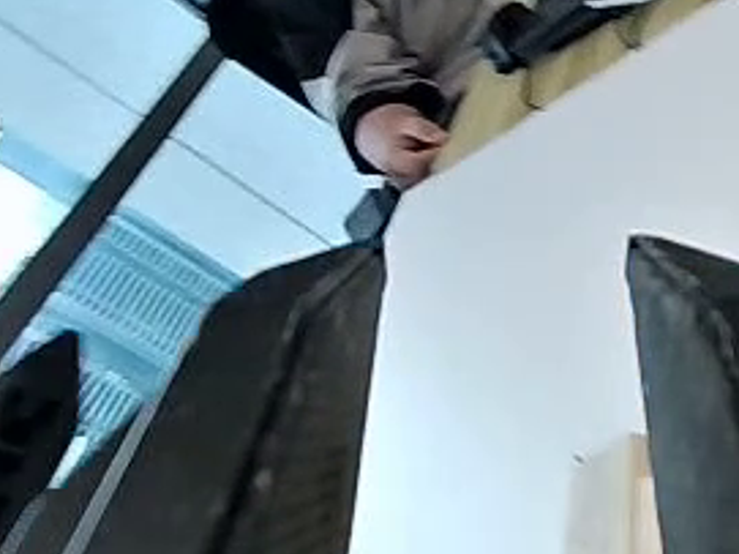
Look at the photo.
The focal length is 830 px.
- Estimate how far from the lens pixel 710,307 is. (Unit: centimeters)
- It's roughly 7.0 cm from the lens.
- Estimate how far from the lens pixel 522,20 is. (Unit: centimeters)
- It's roughly 73.9 cm from the lens.
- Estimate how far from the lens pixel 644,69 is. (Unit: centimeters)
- It's roughly 51.2 cm from the lens.
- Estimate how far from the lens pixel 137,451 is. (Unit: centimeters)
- It's roughly 6.7 cm from the lens.
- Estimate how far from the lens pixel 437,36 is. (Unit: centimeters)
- It's roughly 102.2 cm from the lens.
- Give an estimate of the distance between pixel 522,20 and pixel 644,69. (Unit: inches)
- It's about 9.9 in.
